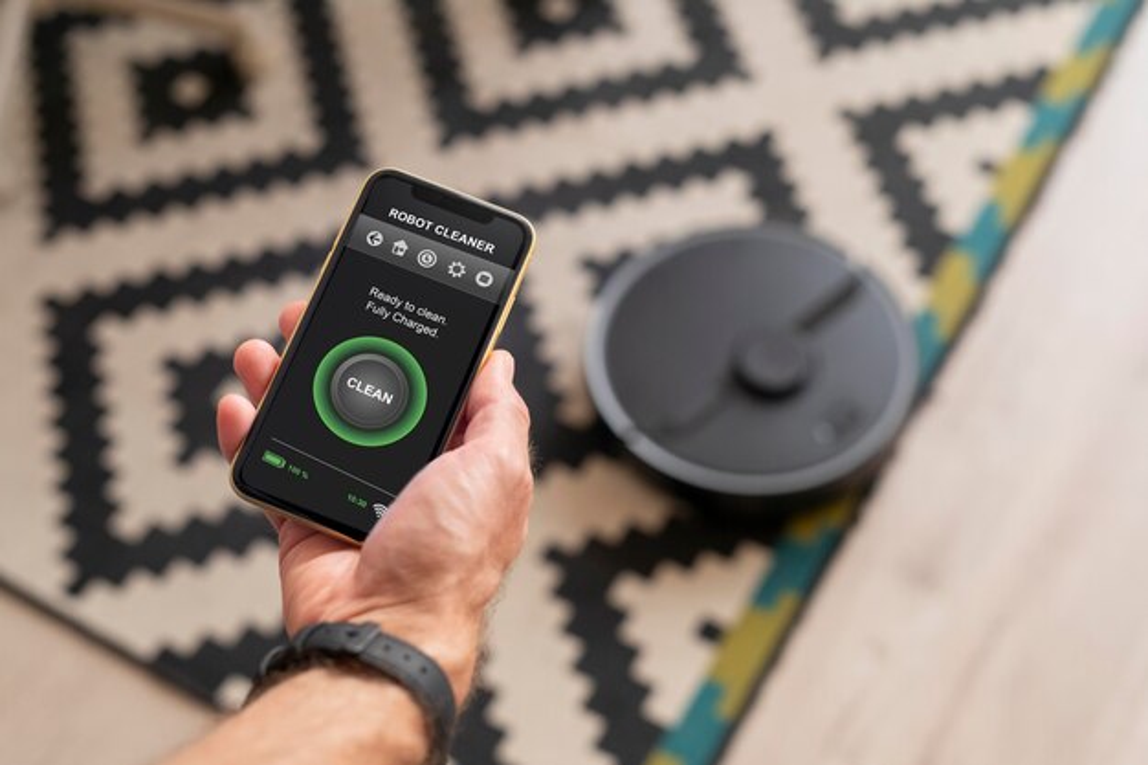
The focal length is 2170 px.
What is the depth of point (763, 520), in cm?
122.7
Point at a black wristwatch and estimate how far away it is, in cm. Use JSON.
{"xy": [375, 659], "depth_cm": 76.8}
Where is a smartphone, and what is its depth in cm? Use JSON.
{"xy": [382, 353], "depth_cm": 86.4}
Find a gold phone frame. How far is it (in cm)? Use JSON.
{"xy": [309, 307], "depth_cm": 87.0}
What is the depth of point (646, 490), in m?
1.243
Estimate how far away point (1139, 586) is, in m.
1.199
